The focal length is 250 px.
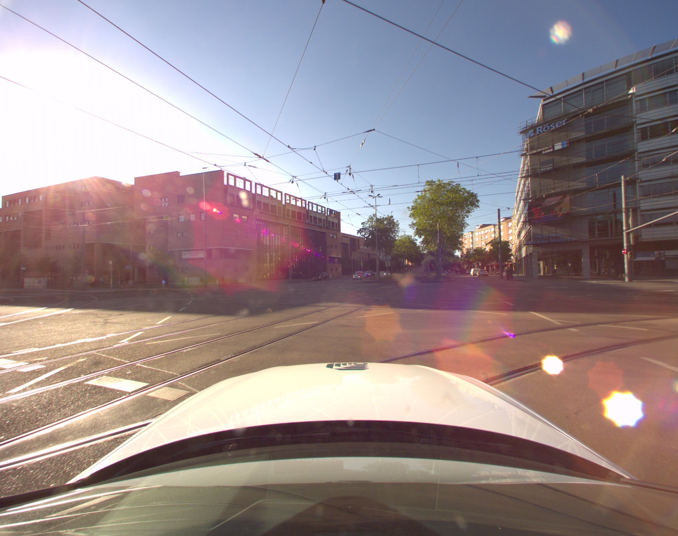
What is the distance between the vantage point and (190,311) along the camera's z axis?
1198 centimetres

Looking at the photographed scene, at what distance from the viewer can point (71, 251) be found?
51.8m

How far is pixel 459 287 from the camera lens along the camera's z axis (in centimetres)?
2235

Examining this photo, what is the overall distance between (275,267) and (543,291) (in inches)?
1826

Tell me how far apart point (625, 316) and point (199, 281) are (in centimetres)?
5122

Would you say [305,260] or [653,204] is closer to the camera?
[653,204]

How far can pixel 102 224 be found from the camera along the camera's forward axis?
50238mm

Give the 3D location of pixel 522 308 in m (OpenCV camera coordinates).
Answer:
(6.97, 1.61, 9.89)

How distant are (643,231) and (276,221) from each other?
185ft

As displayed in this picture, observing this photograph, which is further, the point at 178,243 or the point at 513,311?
the point at 178,243

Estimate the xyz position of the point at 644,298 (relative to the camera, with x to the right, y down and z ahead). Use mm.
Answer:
(14039, 1471, 11839)

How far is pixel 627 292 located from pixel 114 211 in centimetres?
7456

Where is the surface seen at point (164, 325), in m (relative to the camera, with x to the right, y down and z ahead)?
(-5.97, 1.93, 8.47)

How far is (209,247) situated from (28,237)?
49.8m

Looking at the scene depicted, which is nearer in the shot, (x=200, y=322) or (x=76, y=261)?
(x=200, y=322)

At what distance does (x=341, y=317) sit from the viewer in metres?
9.03

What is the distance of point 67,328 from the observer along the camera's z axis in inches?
335

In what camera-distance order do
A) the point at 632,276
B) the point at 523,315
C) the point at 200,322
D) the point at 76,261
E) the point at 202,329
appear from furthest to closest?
1. the point at 76,261
2. the point at 632,276
3. the point at 200,322
4. the point at 523,315
5. the point at 202,329

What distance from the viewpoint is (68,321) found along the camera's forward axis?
9.96 m

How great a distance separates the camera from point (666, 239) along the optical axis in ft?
95.1

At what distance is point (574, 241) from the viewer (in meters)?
33.2

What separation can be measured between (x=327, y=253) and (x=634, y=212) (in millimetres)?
57491

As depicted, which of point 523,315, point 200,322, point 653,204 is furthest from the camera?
point 653,204
